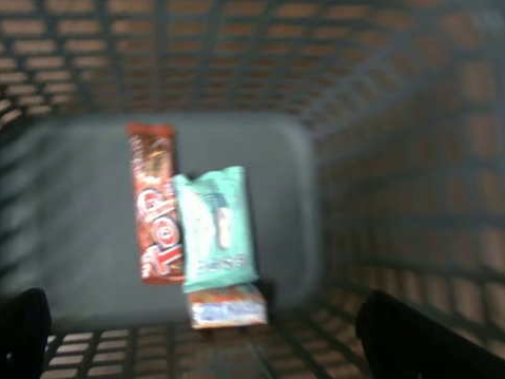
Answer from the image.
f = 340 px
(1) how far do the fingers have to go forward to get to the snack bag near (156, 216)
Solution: 24.5 centimetres
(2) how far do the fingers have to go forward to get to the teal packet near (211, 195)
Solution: 26.8 centimetres
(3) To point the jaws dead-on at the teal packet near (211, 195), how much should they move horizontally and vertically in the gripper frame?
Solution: Right 1.0 centimetres, then down 10.2 centimetres
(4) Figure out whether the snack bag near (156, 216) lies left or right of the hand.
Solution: Left
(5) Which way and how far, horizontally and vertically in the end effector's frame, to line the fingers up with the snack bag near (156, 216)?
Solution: Left 4.9 centimetres, then down 11.5 centimetres
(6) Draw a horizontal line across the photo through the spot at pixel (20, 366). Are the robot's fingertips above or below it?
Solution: Above
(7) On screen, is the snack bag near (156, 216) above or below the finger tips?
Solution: Above
